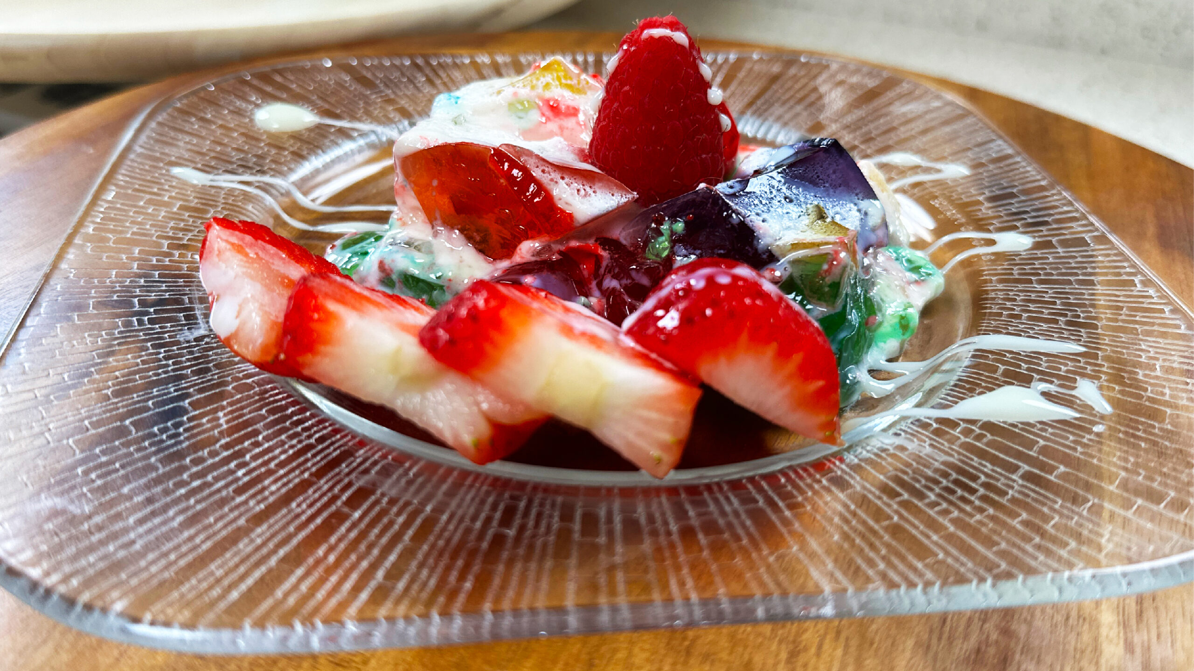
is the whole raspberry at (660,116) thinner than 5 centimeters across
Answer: Yes.
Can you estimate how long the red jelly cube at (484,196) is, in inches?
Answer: Around 1.1 inches.
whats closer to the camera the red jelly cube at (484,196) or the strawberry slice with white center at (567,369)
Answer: The strawberry slice with white center.
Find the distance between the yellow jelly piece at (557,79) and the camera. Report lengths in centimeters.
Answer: Around 18.9 centimeters.
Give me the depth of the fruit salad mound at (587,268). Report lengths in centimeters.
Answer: Around 16.2 centimeters.
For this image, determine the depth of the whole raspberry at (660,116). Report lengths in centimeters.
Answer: Around 16.9 centimeters.
